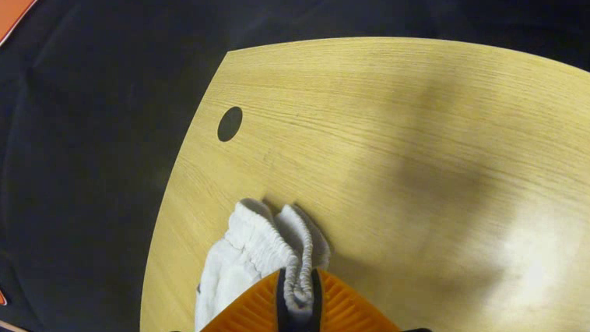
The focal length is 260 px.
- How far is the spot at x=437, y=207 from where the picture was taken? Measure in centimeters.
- Close to 14.8 cm.
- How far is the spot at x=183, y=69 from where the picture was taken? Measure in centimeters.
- Close to 42.2 cm.
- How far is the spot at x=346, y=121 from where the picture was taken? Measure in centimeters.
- Close to 22.1 cm.
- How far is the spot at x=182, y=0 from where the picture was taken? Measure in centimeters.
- Close to 33.5 cm.
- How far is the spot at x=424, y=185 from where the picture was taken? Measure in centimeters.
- Close to 15.9 cm.
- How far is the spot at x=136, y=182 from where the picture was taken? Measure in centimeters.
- Close to 43.9 cm.
